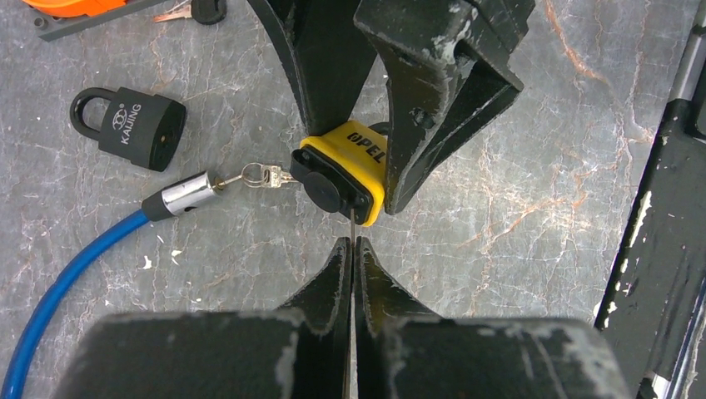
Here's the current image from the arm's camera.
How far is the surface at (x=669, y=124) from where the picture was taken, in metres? 0.281
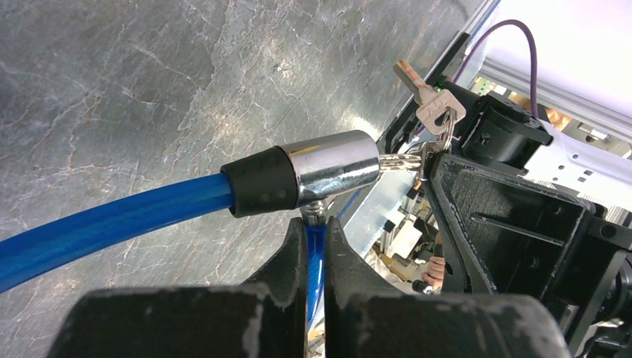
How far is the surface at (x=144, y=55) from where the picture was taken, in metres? 0.107
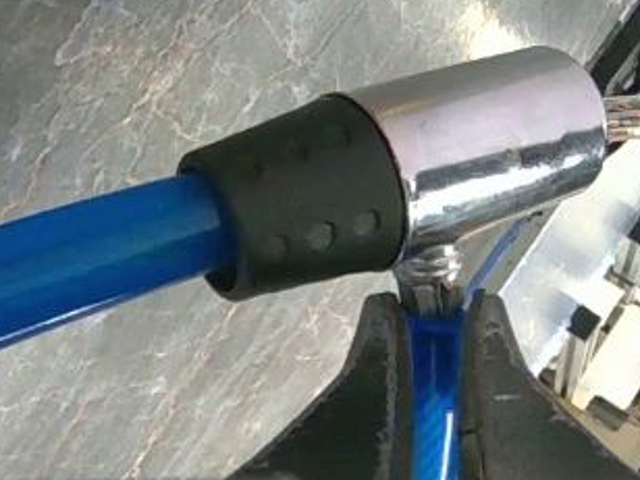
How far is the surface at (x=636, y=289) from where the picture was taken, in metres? 1.058
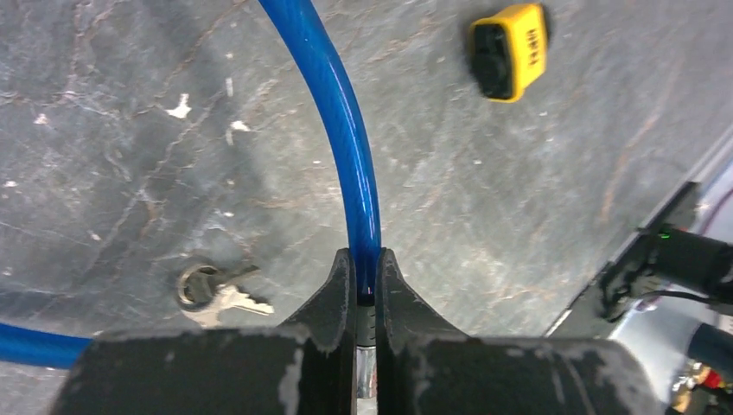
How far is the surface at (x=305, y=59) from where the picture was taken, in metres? 0.105
